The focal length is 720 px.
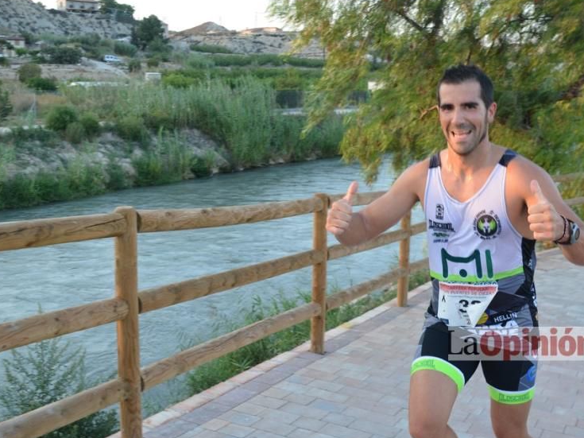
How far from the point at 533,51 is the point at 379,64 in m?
2.30

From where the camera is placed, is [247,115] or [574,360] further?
[247,115]

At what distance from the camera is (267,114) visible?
30.0 m

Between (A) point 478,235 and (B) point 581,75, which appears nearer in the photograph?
(A) point 478,235

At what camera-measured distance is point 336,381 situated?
495cm

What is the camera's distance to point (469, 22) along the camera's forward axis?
9.64 meters

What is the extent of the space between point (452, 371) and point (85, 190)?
67.3 ft

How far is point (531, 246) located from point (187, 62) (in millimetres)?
62824

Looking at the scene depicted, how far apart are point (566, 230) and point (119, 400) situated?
232cm

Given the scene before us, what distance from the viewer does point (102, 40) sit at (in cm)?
7760

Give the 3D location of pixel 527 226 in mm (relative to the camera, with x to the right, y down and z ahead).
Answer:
(934, 31, 2842)

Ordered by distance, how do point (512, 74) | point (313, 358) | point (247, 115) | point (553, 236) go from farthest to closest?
point (247, 115), point (512, 74), point (313, 358), point (553, 236)

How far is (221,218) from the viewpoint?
426 cm

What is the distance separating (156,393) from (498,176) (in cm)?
430

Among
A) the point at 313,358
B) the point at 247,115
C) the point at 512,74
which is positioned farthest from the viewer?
the point at 247,115

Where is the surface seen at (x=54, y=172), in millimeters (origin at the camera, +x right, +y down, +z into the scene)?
(-7154, -1414, 21652)

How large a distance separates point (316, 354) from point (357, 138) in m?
6.66

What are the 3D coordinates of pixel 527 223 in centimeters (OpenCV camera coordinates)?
(93, 2, 283)

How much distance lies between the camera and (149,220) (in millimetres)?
3703

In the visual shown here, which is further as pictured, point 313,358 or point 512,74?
point 512,74

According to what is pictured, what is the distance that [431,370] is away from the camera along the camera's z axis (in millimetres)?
2843

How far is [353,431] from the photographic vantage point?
4146 mm

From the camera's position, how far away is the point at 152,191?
23.3 meters
